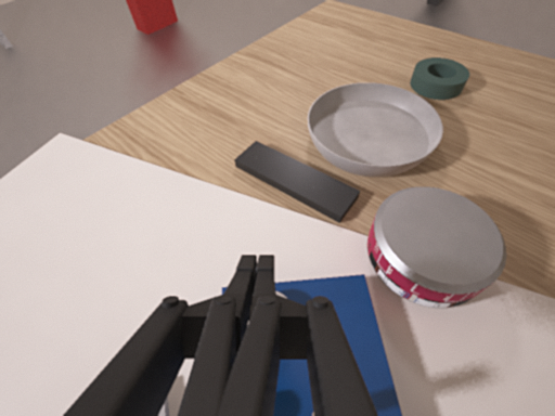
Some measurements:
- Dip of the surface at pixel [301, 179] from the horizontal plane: 0 degrees
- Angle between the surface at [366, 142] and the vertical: 90 degrees
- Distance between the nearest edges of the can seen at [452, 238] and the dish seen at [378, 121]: 33 mm
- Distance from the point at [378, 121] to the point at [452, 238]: 167 mm
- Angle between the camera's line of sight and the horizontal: 53 degrees
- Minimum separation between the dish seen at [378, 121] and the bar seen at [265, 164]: 15 mm
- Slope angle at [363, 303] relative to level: 0 degrees
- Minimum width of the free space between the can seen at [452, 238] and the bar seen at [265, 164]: 24 mm
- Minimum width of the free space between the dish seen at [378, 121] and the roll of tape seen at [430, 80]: 39 mm
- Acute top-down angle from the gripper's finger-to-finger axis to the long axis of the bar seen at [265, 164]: 36 degrees
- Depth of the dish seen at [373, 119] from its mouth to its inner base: 18 mm
